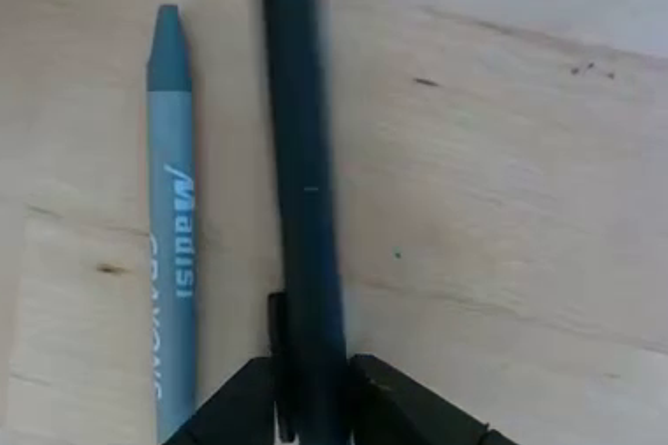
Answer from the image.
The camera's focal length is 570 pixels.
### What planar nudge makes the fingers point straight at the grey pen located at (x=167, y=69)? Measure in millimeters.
left by 24 / up by 57

